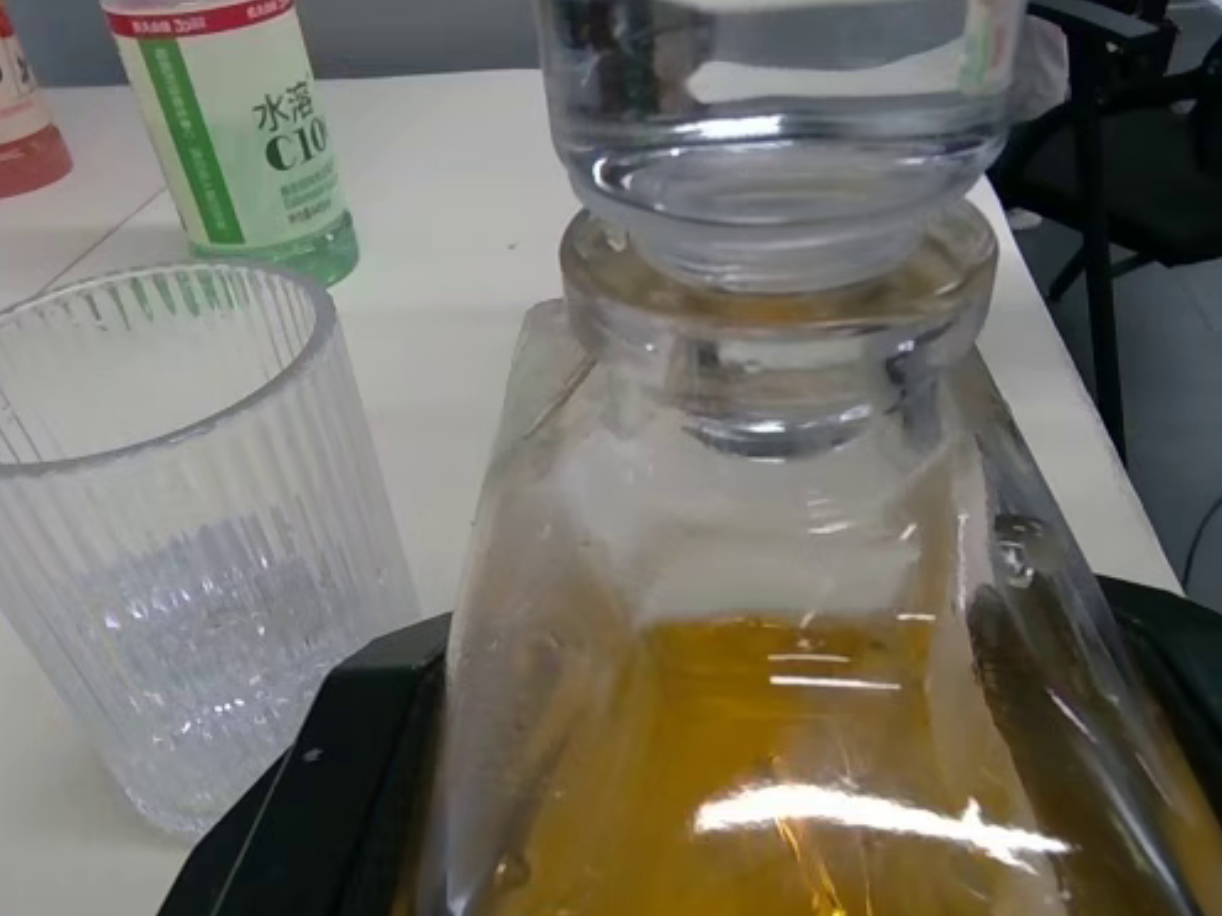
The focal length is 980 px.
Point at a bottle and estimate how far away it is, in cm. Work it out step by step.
Pixel: (201, 8)
Endpoints: (148, 131), (309, 70)
Span in the image = sqrt((309 - 148)^2 + (131 - 70)^2) = 172 px
True span: about 6.0 cm
Distance from the camera = focal length * true span / span in the image = 980 * 6.0 / 172 = 34.2 cm
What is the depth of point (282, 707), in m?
0.17
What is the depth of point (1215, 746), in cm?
6.4
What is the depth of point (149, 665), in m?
0.16
